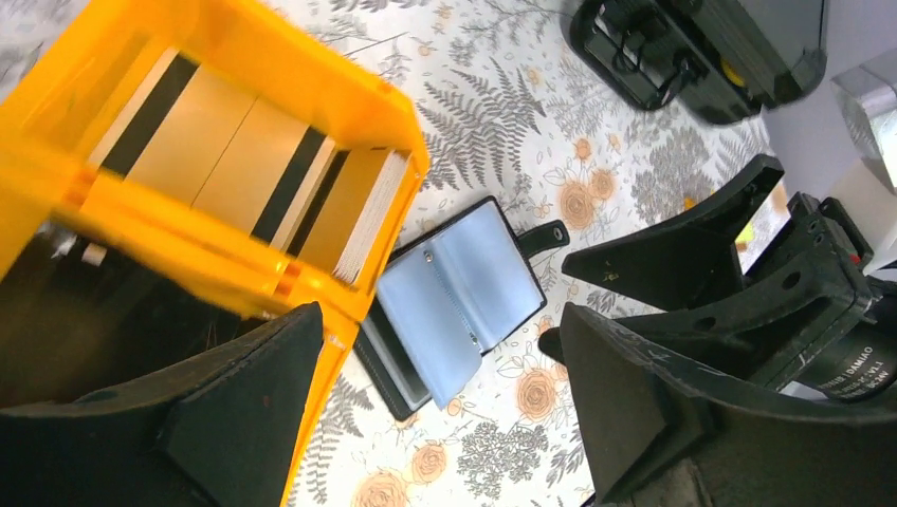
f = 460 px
[request] Suppose a half-photo thumbnail must include the yellow bin at (60, 111). Which half, left or right, should it show?
1) left
2) right
[reply] 1
[request] If you kept only the pixel columns with index below width / 2, would the yellow bin at (60, 111) still be visible?
1) no
2) yes
[reply] 2
